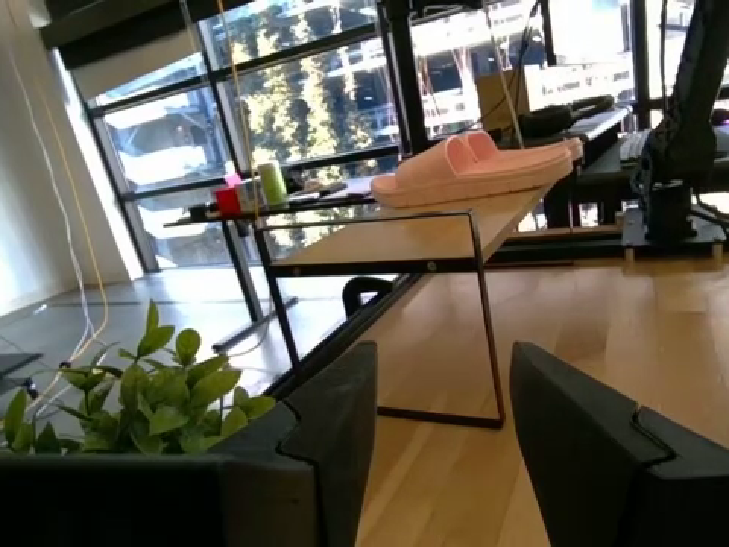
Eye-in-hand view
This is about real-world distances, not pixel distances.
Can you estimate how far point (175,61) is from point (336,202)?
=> About 231 centimeters.
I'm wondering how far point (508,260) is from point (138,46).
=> approx 388 centimeters
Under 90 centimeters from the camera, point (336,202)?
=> no
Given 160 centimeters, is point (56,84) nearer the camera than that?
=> no
